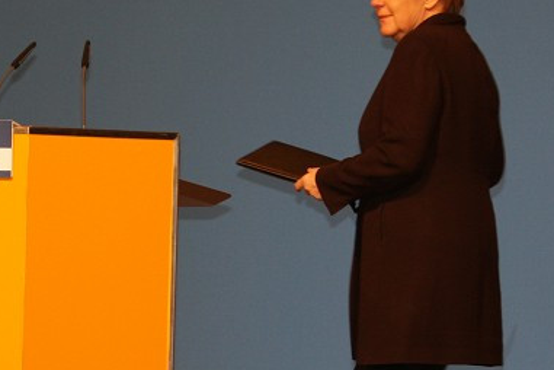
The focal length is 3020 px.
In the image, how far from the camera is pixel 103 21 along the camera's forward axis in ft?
32.6

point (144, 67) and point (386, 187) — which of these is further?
point (144, 67)

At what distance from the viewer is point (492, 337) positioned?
7.06 metres

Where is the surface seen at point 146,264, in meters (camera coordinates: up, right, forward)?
(-0.17, -0.29, 6.57)

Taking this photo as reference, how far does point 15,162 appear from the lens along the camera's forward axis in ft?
21.3

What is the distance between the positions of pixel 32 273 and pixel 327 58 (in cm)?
343

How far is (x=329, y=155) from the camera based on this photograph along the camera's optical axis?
32.1 feet

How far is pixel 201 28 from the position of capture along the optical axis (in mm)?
9857

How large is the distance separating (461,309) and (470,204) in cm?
27

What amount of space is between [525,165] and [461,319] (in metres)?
2.69

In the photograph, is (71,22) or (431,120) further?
(71,22)

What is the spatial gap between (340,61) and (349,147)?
11.2 inches

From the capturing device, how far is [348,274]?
9.79 meters

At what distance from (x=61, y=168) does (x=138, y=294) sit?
0.32m

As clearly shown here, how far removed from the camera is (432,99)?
6.92 metres

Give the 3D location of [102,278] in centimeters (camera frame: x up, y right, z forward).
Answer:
(-20, -38, 652)

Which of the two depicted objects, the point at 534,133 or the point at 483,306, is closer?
the point at 483,306

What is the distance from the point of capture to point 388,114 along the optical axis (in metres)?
7.01

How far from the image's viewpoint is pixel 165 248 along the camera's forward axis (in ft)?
21.6

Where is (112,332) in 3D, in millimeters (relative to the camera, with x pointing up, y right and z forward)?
(-318, -355, 6509)

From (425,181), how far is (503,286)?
8.45ft
